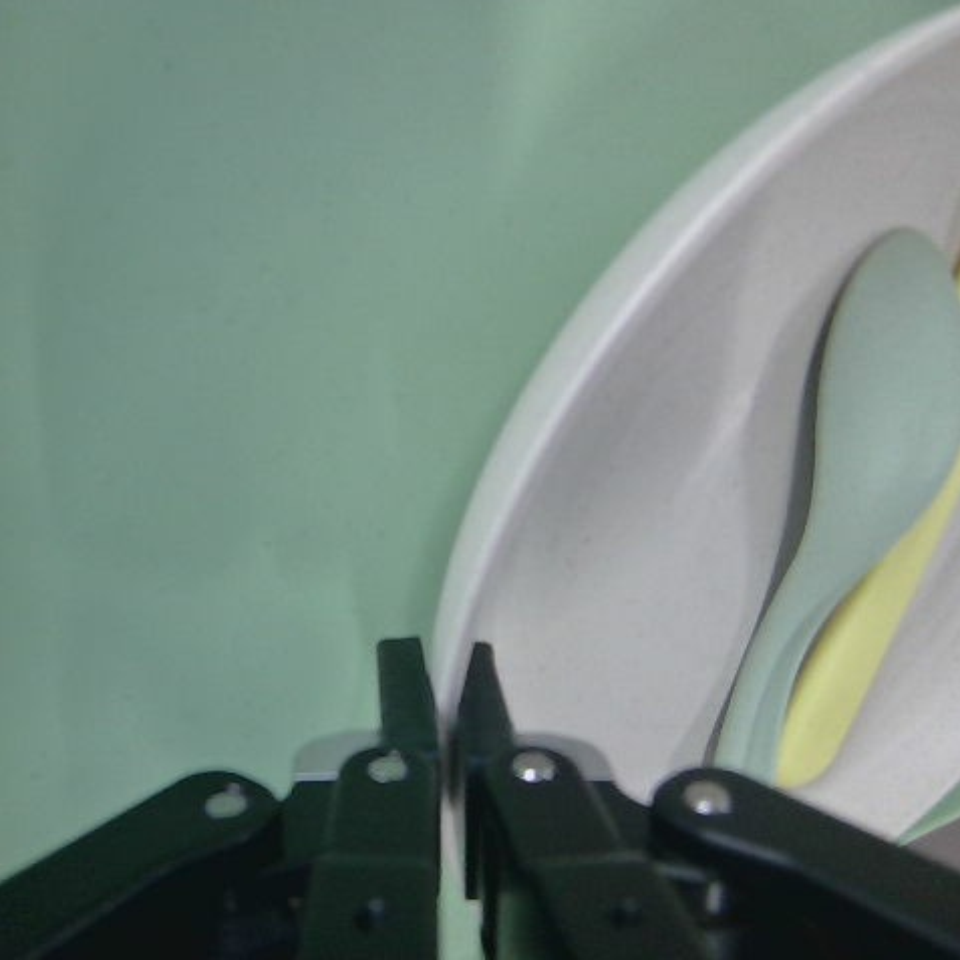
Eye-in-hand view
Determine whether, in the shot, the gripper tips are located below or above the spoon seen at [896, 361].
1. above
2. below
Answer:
2
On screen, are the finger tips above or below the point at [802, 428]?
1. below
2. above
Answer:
1
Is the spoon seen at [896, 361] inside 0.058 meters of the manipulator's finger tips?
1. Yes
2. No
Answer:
2
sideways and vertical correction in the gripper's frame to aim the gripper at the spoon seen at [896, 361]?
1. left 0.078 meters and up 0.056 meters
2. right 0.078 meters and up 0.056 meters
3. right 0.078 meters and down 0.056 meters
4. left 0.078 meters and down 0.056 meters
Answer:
2
